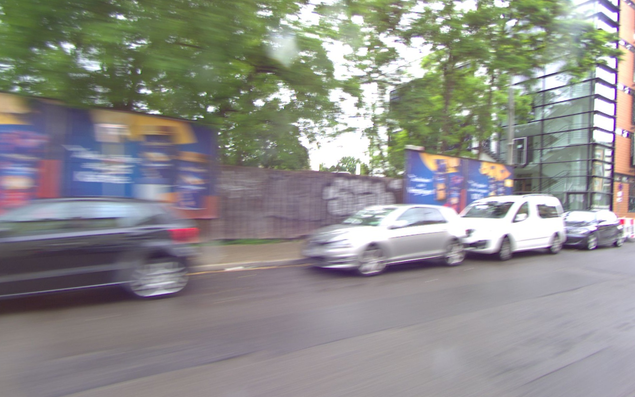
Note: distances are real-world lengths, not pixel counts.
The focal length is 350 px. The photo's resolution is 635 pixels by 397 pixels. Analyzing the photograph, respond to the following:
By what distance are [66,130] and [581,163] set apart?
106 ft

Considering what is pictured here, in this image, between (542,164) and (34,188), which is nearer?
(34,188)

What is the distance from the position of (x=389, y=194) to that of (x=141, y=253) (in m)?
10.2

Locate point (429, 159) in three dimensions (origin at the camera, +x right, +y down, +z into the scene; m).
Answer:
(4.64, -1.57, 14.68)

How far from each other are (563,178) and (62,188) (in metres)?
29.1

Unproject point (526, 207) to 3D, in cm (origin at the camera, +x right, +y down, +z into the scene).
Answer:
(624, 27, 1063)

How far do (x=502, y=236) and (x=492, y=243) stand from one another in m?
0.43

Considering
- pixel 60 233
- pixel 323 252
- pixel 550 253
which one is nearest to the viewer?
pixel 60 233

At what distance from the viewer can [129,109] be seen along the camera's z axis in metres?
8.64

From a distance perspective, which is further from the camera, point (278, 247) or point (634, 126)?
point (634, 126)

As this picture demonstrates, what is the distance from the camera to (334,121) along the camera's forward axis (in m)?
9.73

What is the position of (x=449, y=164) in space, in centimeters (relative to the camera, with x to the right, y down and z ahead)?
(571, -143, 1533)

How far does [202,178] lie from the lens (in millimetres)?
9712

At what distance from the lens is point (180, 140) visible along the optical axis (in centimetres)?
938

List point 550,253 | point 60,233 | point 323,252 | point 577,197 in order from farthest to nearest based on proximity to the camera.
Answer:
point 577,197 → point 550,253 → point 323,252 → point 60,233

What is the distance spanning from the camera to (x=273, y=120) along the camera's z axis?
1042cm

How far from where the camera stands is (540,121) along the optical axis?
2839cm

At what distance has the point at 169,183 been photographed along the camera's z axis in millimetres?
9228

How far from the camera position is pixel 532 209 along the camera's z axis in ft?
34.8

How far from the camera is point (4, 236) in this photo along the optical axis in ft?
13.7

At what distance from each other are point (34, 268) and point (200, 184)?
5545mm

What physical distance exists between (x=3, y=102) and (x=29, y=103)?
0.44 m

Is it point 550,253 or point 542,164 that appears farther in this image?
point 542,164
